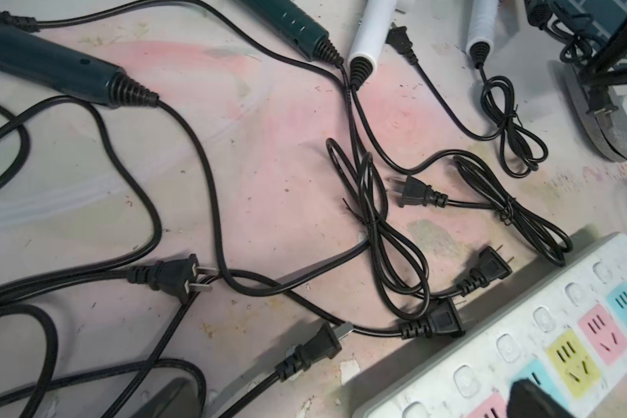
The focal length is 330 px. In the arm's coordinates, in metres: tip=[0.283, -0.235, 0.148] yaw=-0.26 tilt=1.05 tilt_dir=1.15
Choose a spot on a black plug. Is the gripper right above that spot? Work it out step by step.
Black plug: at (493, 269)
Where the gripper would land: (295, 399)
Offset right in the picture: about 0.151 m
Offset up in the picture: about 0.086 m
Picture right, in the arm's axes = (cos(yaw), sin(yaw)) = (cos(-0.26), sin(-0.26)) = (0.966, -0.257)
Picture up, in the arm's axes = (-sin(yaw), cos(yaw)) = (0.257, 0.966)
Move = offset right * picture right + offset up * picture up = 0.151 * (0.966, -0.257) + 0.086 * (0.257, 0.966) = (0.168, 0.044) m
New position = tip + move = (0.283, -0.235) + (0.168, 0.044) = (0.451, -0.191) m
Length of the move = sqrt(0.168^2 + 0.044^2) = 0.174 m
Lined up (within 0.02 m)? 0.174 >= 0.02, so no
